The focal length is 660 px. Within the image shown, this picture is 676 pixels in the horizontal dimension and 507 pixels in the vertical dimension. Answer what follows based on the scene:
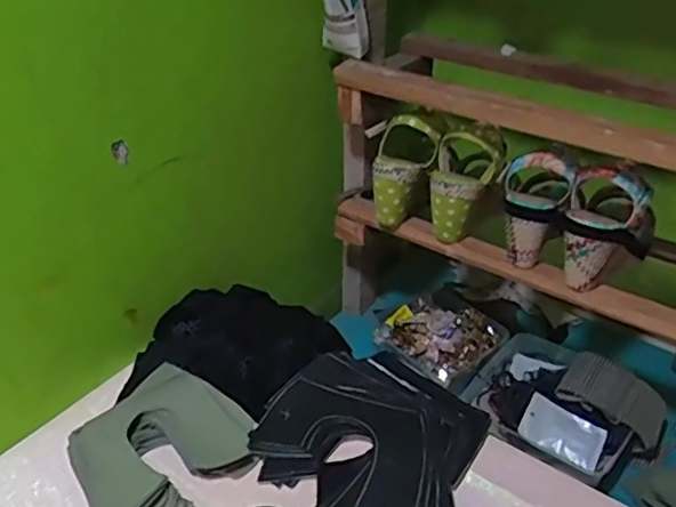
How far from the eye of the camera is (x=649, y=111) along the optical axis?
2.616ft

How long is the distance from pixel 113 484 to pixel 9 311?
0.644 feet

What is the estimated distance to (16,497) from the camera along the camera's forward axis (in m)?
0.66

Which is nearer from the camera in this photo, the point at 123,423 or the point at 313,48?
the point at 123,423

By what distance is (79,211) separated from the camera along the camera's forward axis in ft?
2.23

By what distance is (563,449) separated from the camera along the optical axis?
80.6 centimetres

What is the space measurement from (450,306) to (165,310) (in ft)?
1.48

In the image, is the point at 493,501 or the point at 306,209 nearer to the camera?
the point at 493,501

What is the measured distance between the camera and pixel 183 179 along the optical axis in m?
0.79

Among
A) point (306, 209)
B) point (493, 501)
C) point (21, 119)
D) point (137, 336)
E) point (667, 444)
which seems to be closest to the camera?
point (21, 119)

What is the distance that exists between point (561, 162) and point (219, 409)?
46.0 cm

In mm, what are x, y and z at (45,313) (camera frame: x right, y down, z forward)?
(-300, 61, 679)

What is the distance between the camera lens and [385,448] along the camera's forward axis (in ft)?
2.29

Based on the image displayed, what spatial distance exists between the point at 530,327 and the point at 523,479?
50.6 cm

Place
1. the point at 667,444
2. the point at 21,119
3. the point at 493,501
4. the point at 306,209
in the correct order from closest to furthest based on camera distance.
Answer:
the point at 21,119 → the point at 493,501 → the point at 667,444 → the point at 306,209

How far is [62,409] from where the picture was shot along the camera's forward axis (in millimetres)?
736

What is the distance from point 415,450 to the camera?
68.1cm

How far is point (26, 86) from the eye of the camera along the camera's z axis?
60.3 centimetres

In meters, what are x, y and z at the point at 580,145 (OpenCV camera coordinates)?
(0.263, -0.117, 0.717)

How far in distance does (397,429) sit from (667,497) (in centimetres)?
35.8

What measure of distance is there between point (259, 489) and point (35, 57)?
465 millimetres

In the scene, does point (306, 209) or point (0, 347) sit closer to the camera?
point (0, 347)

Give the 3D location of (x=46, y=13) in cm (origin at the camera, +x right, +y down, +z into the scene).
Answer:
(-26.4, -21.7, 59.9)
